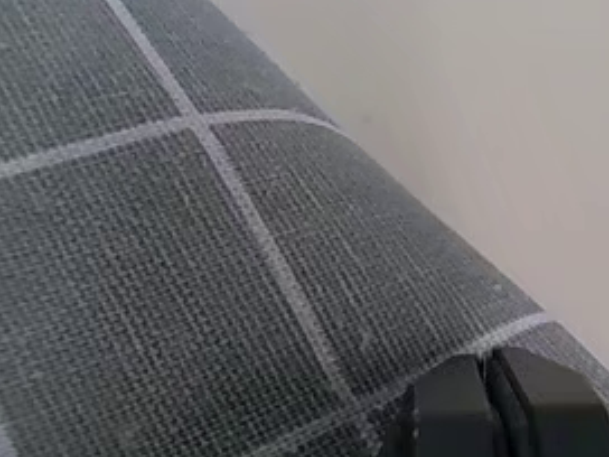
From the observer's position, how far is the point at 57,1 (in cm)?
13.1

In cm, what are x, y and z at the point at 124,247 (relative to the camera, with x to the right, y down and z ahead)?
(-2.0, 0.2, 10.4)

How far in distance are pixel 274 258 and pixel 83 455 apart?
3.1 centimetres

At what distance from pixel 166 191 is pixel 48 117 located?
18mm

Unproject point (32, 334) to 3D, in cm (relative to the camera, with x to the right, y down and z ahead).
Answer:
(-2.8, 1.1, 9.6)

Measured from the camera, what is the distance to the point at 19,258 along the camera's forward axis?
10.2cm

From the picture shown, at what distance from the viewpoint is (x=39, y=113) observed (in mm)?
115

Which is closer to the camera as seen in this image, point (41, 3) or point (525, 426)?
point (525, 426)

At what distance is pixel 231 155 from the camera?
0.12m

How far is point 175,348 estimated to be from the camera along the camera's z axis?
0.10 m

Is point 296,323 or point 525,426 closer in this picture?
point 525,426

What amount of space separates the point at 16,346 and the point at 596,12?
0.18 meters

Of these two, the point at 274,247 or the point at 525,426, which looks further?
the point at 274,247

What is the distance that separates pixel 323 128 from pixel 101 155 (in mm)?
32

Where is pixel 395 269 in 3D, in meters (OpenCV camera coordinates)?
(0.011, 0.005, 0.108)

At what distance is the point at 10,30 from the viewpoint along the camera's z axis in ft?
0.41

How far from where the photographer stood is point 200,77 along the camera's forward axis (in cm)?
12.5

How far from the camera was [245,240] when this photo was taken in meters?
0.11

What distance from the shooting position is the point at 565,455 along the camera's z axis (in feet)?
0.22
